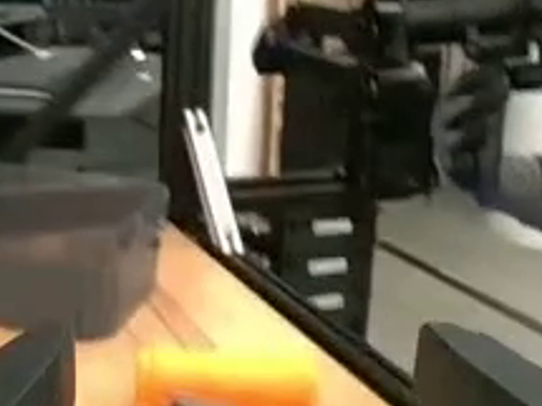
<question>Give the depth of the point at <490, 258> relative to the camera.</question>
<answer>The point at <490, 258> appears at a camera distance of 2.957 m.</answer>
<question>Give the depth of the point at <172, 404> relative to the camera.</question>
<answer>The point at <172, 404> appears at a camera distance of 0.442 m.</answer>
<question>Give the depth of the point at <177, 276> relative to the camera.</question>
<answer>The point at <177, 276> appears at a camera distance of 0.739 m.</answer>
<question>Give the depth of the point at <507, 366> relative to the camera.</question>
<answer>The point at <507, 366> appears at a camera distance of 0.093 m.</answer>
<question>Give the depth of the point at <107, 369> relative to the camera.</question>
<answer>The point at <107, 369> appears at a camera distance of 0.548 m.</answer>
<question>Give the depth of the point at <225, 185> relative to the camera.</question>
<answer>The point at <225, 185> appears at a camera distance of 0.927 m.</answer>
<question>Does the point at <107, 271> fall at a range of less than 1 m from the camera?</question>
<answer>yes</answer>
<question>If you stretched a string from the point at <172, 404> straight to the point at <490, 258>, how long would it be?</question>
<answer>The actual distance between the point at <172, 404> and the point at <490, 258> is close to 2.641 m.</answer>
